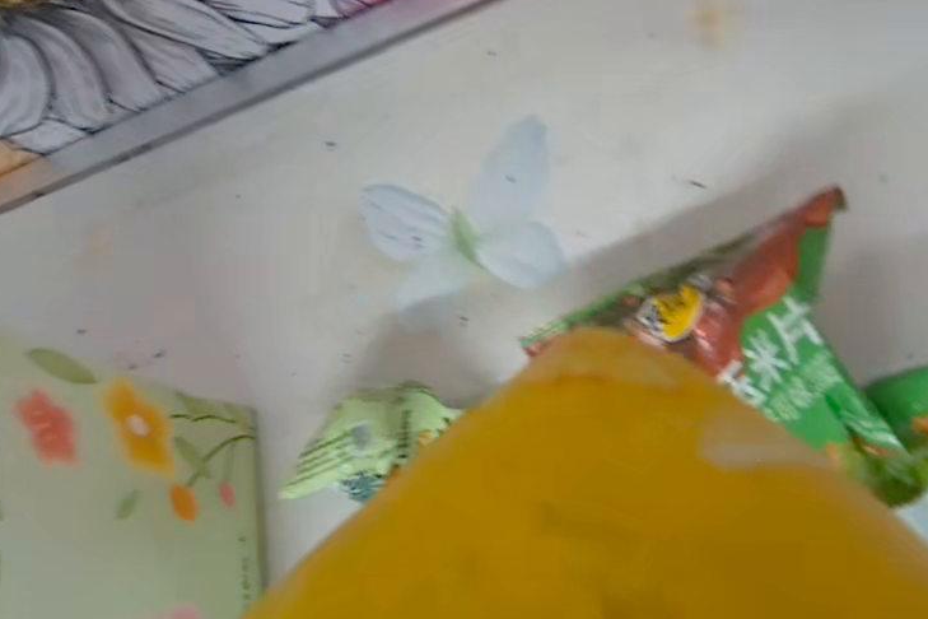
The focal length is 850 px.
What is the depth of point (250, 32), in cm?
50.6
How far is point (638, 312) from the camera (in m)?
0.319
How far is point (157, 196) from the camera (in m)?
0.513
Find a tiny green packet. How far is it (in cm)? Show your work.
Position in the image: (391, 420)
Opposite edges: (306, 495), (426, 386)
Apparent size = √((426 - 306)² + (495 - 386)²) = 162 px
Real size ≈ 6.8 cm
Depth = focal length × real size / apparent size = 850 × 6.8 / 162 = 35.7 cm
